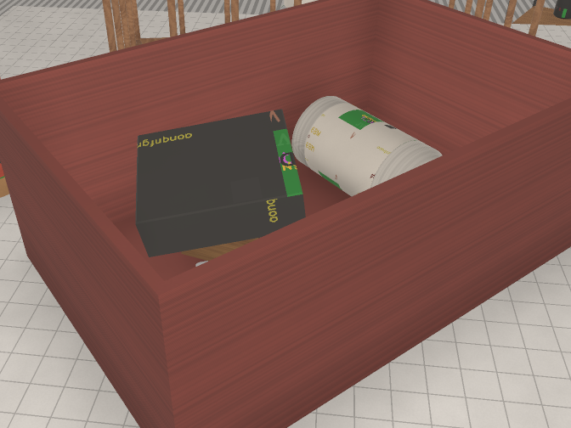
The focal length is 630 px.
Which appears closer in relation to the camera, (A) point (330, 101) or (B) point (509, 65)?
(B) point (509, 65)

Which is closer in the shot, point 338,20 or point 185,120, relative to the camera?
point 185,120

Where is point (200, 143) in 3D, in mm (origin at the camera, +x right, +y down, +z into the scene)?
(-48, -39, 350)

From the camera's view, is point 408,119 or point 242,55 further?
point 408,119

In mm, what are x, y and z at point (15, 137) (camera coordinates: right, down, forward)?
(-131, -37, 300)

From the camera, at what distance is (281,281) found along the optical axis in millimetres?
244

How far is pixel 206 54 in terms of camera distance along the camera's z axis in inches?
16.04

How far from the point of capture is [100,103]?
1.234 ft

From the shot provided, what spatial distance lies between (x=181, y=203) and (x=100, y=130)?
10.1 cm

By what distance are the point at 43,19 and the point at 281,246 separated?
2.134ft

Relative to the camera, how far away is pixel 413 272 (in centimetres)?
30.7

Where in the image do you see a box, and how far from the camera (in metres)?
(216, 183), 0.327 metres

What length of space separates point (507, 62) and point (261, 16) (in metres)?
0.163

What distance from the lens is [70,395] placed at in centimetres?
31.6

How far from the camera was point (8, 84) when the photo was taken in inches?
13.22

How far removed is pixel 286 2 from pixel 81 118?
0.818 ft

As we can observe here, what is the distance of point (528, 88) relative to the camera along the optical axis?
41.0 centimetres

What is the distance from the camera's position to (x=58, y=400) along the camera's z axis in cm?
31.3
